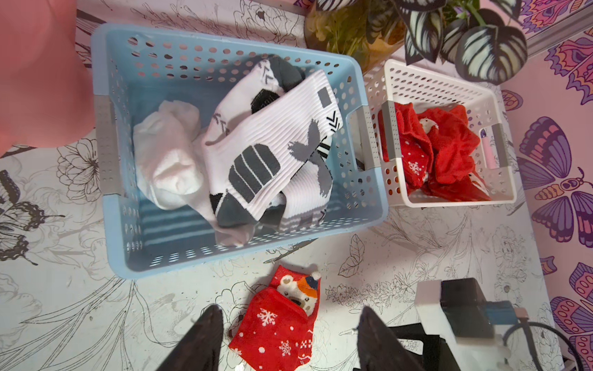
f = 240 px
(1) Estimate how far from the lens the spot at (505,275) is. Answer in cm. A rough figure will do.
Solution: approximately 54 centimeters
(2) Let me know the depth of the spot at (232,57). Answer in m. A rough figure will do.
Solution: approximately 0.27 meters
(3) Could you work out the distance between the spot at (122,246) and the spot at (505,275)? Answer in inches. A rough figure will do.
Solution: approximately 28 inches
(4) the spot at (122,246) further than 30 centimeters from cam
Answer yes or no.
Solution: no
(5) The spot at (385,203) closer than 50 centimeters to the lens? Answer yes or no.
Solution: yes
